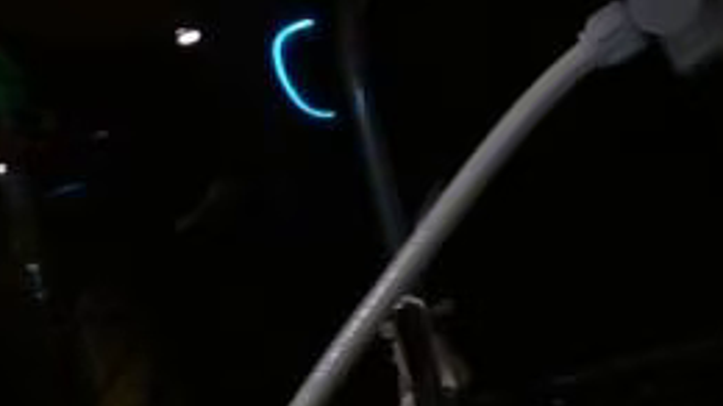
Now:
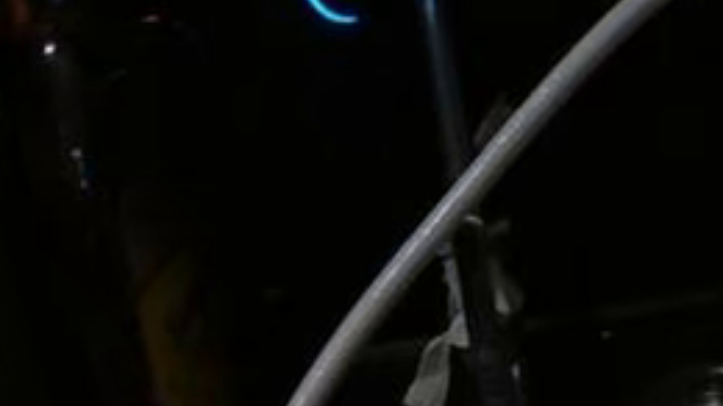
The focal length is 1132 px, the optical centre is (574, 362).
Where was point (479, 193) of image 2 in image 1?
[416, 270]
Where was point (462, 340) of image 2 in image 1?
out of view
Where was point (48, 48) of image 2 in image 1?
out of view
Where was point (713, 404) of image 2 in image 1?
out of view
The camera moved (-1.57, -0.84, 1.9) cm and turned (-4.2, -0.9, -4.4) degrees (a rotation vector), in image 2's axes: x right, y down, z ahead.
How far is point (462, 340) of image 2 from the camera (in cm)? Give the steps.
In image 1: out of view, so can't triangulate
Depth by eye ≈ 45.8 cm
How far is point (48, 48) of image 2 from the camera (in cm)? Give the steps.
In image 1: out of view, so can't triangulate
Depth by eye ≈ 44.5 cm
